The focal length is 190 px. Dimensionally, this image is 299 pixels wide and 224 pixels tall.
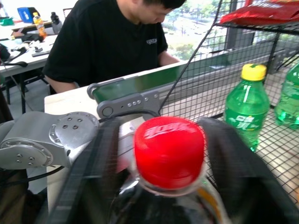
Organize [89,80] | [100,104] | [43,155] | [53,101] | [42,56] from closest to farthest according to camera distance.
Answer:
1. [43,155]
2. [100,104]
3. [53,101]
4. [89,80]
5. [42,56]

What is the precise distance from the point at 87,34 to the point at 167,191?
2.328ft

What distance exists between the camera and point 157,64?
97.5 centimetres

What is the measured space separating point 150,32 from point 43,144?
73.1 centimetres

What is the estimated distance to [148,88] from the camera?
0.412 metres

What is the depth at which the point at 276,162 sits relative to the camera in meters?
0.298

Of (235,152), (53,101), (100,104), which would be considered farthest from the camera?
(53,101)

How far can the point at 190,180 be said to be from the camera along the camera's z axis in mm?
72

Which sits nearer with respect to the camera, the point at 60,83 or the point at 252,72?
the point at 252,72

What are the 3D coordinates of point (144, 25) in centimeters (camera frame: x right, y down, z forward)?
(-1.0, -36.6, 77.4)

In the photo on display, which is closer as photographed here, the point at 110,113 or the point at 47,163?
the point at 47,163

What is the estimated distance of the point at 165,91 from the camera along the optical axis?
41.6 centimetres

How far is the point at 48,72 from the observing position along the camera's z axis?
72.3 centimetres

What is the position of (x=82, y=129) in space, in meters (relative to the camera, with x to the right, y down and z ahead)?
(-0.075, 0.021, 0.214)

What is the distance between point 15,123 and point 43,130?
0.042 metres

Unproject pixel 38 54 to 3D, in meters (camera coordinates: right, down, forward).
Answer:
(-0.659, -0.345, 1.107)

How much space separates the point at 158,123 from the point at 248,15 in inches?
9.01

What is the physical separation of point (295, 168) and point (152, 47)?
0.716 meters

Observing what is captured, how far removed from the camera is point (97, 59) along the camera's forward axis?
29.18 inches

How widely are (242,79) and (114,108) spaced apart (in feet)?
0.758

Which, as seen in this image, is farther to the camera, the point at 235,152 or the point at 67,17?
the point at 67,17

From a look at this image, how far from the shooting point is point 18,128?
209 mm

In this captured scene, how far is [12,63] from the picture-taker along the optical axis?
100.5 cm
